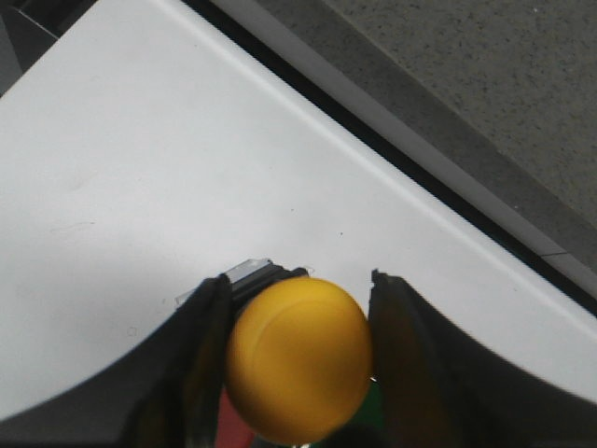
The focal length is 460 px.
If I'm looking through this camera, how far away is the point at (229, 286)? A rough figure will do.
Depth: 12 cm.
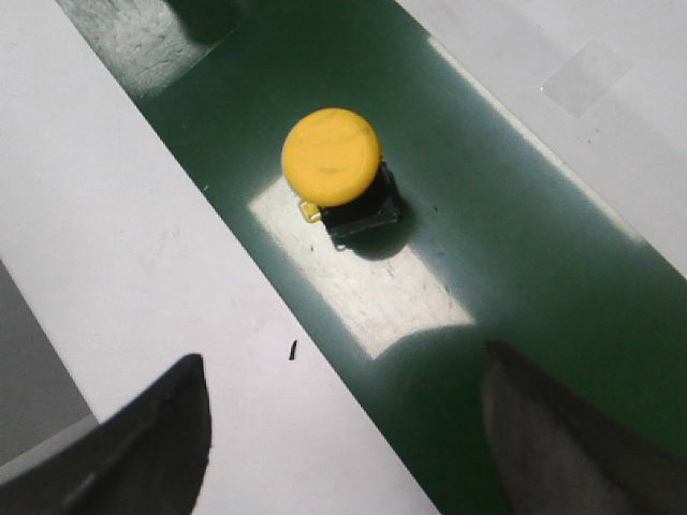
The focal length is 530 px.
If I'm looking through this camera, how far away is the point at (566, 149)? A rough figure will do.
Depth: 32 cm.
